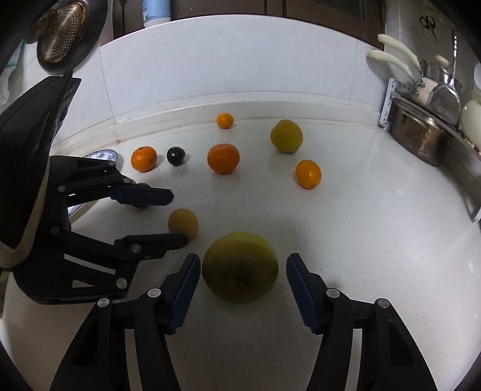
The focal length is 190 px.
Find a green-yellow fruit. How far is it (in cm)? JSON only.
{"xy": [239, 265], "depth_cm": 9.7}
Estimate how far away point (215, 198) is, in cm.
20.0
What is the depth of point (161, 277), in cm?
13.4
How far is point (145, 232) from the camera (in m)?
0.167
